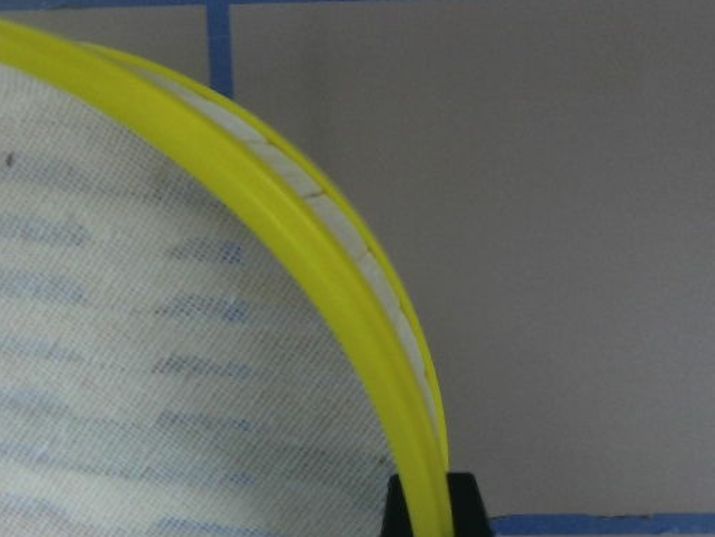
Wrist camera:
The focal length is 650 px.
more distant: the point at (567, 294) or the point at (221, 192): The point at (567, 294)
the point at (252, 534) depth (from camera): 16.1 centimetres
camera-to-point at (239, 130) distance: 13.1 centimetres
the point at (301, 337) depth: 15.1 centimetres
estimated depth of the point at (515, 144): 28.1 centimetres
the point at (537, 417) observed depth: 29.1 centimetres
